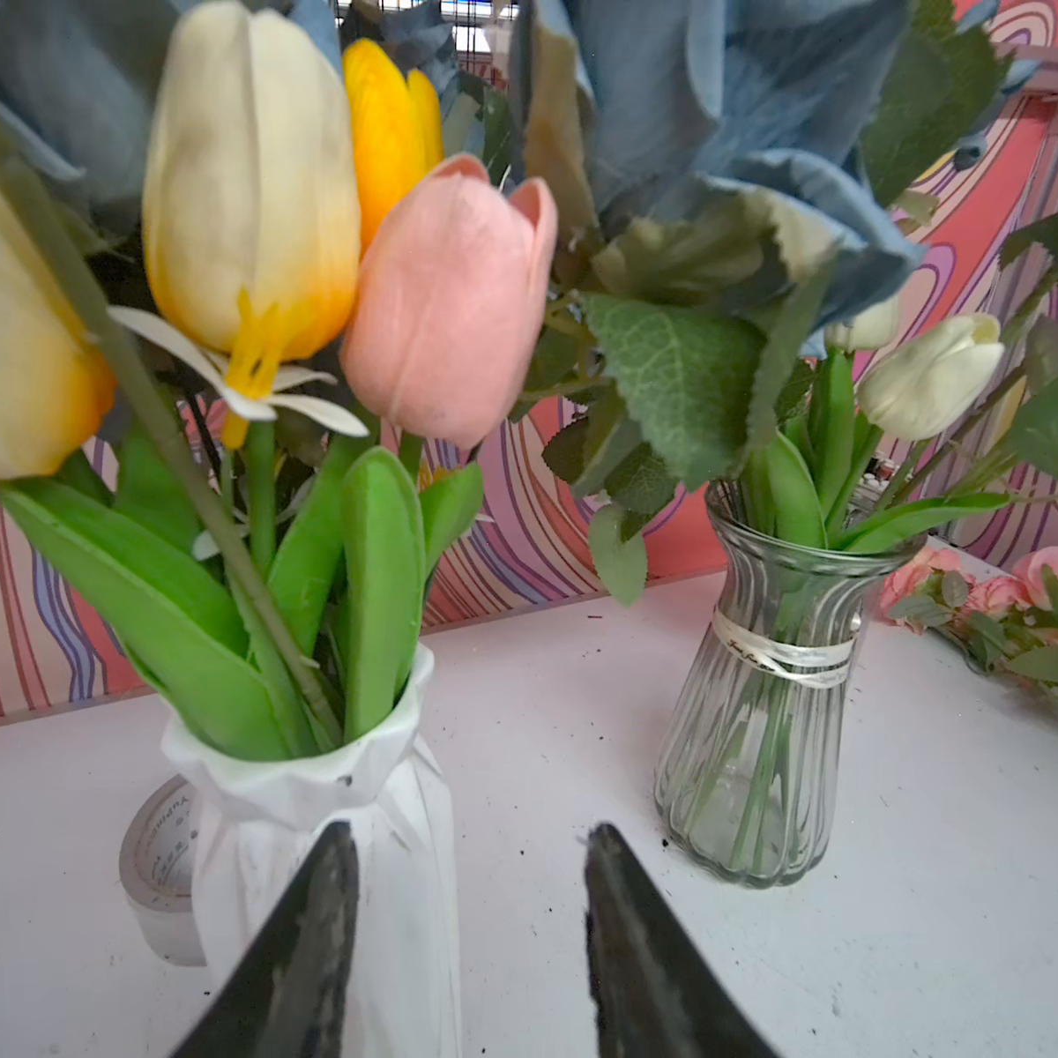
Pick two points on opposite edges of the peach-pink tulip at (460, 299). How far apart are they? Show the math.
Physical size ≈ 3.1 cm
Edge pixels: (361, 267), (540, 325)
Size in pixels = √((540 - 361)² + (325 - 267)²) = 188 px
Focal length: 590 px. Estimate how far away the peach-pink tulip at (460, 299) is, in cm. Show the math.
Depth = focal length · physical size / size in pixels = 590 · 3.1 / 188 = 9.7 cm
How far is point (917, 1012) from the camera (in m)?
0.294
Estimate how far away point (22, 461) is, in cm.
8.2
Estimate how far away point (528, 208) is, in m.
0.098
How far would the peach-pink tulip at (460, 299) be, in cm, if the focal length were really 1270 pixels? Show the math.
Depth = focal length · physical size / size in pixels = 1270 · 3.1 / 188 = 20.9 cm
